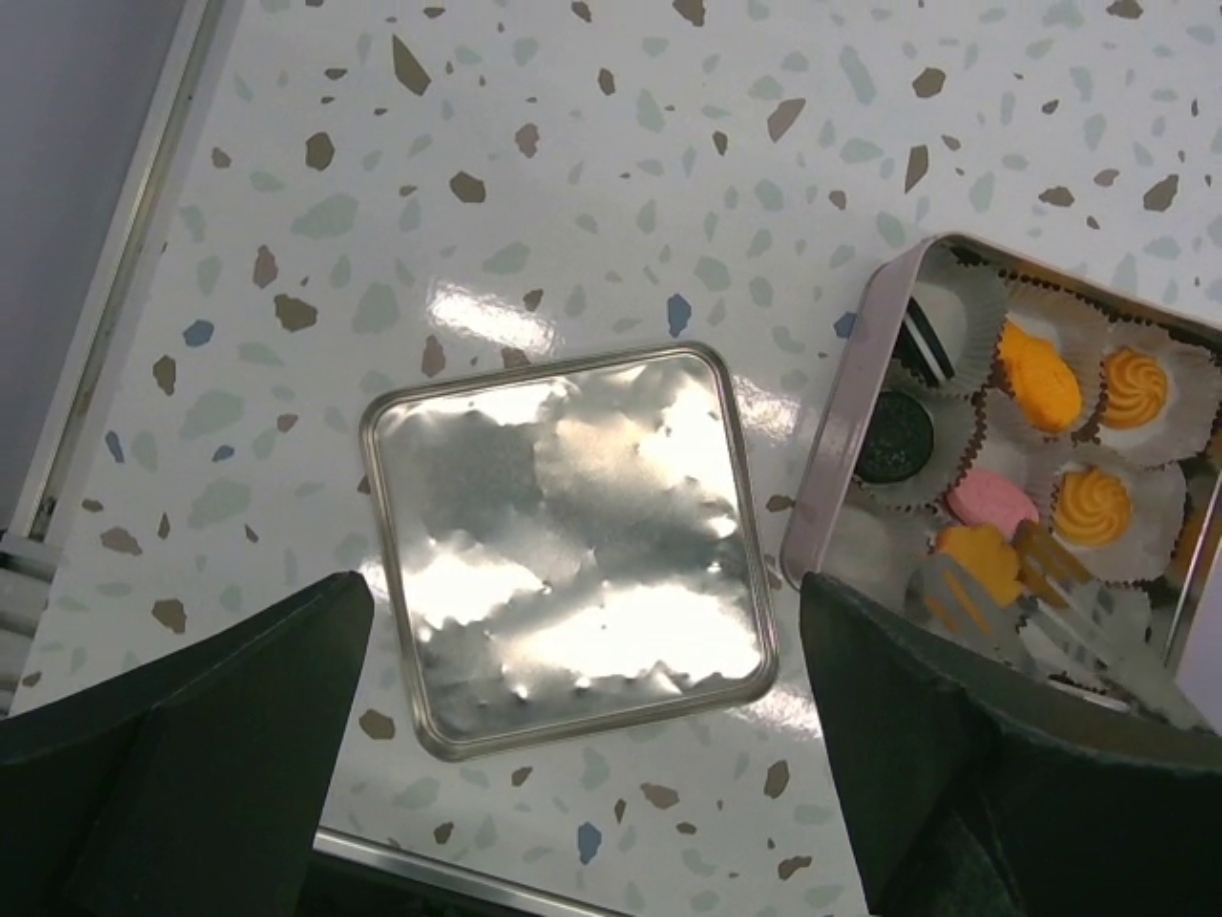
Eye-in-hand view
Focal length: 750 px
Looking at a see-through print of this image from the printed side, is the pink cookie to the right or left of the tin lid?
Right.

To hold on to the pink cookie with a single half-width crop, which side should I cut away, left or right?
Left.

